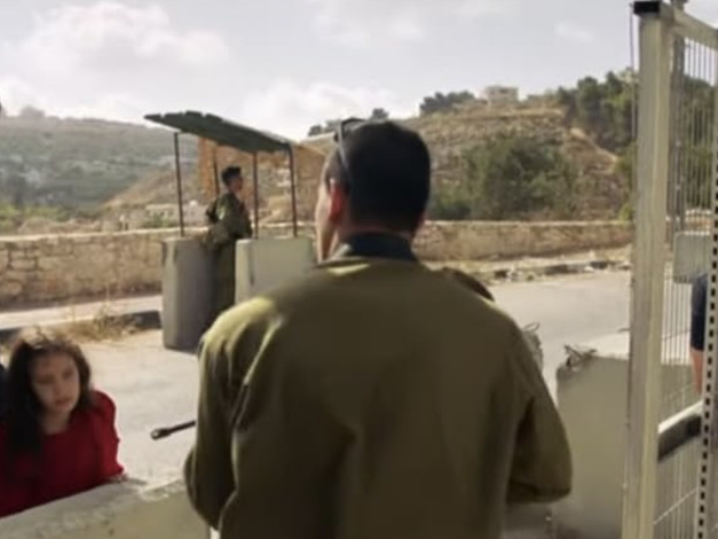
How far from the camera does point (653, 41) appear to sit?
8.80ft

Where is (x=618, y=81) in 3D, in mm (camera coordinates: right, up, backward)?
(11758, 8491, -51584)

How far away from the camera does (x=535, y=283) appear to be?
18.7 metres

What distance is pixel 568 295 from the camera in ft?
55.7

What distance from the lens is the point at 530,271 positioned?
67.4ft

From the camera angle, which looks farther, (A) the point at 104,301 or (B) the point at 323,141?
(A) the point at 104,301

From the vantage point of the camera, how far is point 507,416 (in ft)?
6.18

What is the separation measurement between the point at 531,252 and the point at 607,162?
2280 cm

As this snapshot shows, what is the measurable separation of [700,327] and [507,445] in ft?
4.52

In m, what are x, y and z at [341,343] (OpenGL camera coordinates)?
(-0.03, -0.11, -1.74)

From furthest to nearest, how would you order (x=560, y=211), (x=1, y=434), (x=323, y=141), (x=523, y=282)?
(x=560, y=211), (x=523, y=282), (x=323, y=141), (x=1, y=434)

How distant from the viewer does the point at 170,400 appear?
8617 millimetres

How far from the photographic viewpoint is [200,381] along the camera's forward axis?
1854 millimetres

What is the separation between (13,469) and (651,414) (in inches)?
67.5

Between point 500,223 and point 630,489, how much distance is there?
22.8 metres

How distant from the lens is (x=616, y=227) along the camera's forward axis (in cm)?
2688

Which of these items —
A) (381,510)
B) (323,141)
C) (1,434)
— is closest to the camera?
(381,510)

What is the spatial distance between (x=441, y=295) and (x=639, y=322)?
3.53ft

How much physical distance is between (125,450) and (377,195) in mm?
5665

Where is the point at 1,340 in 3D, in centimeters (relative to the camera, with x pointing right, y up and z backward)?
(-360, -71, -1112)

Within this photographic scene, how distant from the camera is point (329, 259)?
1.90m

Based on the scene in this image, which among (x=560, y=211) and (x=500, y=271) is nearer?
(x=500, y=271)

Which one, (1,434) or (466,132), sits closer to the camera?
(1,434)
